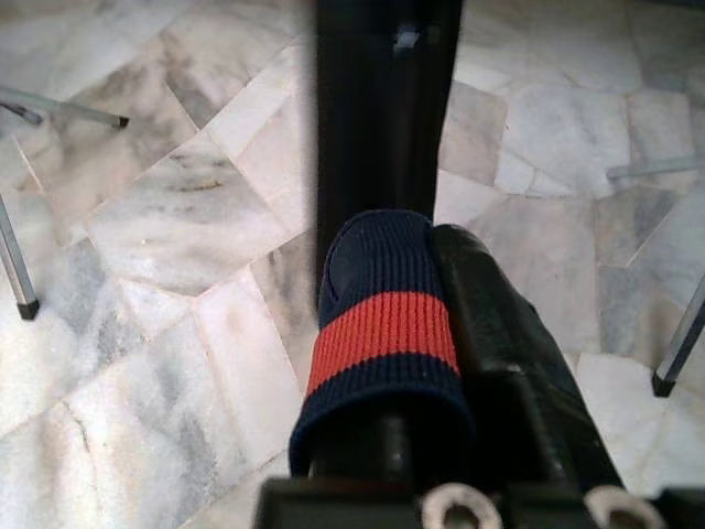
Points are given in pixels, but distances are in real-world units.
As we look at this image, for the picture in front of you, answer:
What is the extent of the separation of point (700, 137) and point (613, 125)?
0.583 feet

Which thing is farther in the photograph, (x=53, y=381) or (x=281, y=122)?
(x=281, y=122)

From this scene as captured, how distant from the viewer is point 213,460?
0.668 meters

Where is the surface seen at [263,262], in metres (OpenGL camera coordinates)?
(-0.164, -0.006, -0.818)

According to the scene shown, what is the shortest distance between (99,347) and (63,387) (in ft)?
0.260

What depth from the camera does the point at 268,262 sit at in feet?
2.683

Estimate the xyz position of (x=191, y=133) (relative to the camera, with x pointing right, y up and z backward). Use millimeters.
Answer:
(-348, 271, -948)

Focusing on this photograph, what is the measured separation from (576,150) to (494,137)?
0.565ft

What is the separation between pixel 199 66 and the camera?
104.0 centimetres

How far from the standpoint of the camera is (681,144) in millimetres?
925

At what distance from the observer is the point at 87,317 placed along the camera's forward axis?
0.773m

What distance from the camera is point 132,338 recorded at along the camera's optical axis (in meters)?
0.755

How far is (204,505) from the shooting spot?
0.643 m

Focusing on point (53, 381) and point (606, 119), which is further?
point (606, 119)

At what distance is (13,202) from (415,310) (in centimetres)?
107.2

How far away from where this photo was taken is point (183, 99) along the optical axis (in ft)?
3.256

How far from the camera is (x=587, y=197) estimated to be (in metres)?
0.874

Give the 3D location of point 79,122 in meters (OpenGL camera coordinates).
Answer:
(-0.599, 0.301, -0.964)

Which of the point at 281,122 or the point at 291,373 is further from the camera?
the point at 281,122

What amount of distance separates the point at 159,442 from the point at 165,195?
46.3cm

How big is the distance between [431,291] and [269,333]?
2.362 ft
